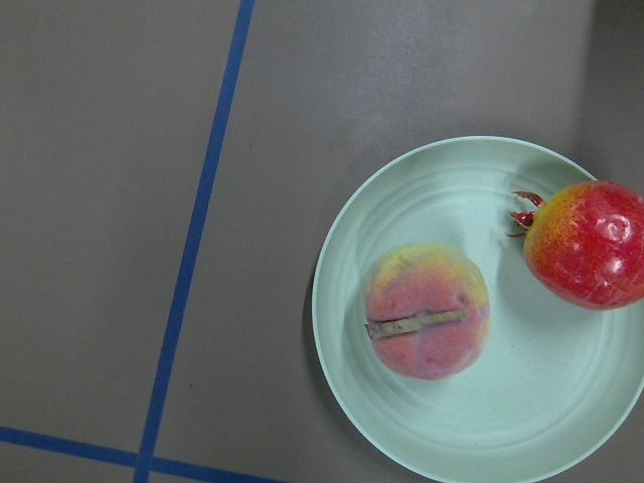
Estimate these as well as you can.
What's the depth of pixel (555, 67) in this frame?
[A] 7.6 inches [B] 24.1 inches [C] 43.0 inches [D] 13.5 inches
[D]
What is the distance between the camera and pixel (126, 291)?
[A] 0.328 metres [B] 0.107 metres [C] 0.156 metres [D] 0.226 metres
[A]
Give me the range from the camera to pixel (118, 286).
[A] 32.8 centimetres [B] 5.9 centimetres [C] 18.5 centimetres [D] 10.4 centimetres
[A]
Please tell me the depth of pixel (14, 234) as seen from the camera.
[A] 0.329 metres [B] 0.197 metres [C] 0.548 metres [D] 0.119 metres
[A]
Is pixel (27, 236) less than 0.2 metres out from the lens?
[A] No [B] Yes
[A]
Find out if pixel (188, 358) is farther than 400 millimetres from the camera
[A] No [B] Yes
[A]
